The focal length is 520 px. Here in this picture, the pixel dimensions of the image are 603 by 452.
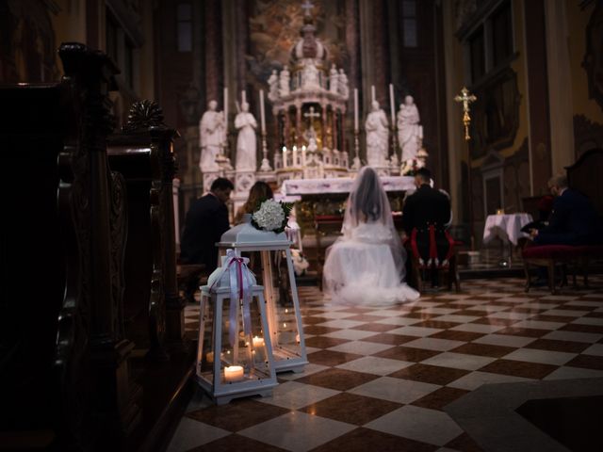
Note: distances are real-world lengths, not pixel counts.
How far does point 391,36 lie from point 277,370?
14.9m

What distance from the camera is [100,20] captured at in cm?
1119

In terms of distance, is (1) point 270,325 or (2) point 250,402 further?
(1) point 270,325

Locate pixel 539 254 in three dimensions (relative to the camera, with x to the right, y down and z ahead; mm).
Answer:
(2754, 333, 6043)

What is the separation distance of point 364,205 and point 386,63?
10971mm

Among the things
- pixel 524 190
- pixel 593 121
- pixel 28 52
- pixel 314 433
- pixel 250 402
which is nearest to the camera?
pixel 314 433

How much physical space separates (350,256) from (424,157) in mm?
6667

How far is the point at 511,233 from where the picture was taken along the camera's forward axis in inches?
332

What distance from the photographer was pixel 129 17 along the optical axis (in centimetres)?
1382

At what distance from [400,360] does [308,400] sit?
3.00ft

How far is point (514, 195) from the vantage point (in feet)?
40.4

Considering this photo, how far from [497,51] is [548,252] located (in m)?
9.34

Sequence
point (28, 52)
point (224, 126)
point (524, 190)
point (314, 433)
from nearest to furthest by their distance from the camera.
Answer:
1. point (314, 433)
2. point (28, 52)
3. point (524, 190)
4. point (224, 126)

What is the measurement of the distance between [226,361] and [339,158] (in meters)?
11.2

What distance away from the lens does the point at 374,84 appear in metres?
15.7

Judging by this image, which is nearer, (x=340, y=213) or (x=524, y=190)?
(x=340, y=213)

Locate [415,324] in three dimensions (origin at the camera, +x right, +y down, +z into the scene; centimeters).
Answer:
(98, 84, 446)

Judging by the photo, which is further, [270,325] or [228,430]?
[270,325]

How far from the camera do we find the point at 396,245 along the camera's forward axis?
5988 mm

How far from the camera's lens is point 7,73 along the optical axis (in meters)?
7.15

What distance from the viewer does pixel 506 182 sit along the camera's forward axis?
41.8 feet

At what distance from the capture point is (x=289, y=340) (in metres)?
3.32

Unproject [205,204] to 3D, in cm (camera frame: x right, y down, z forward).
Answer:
(-103, -23, 564)
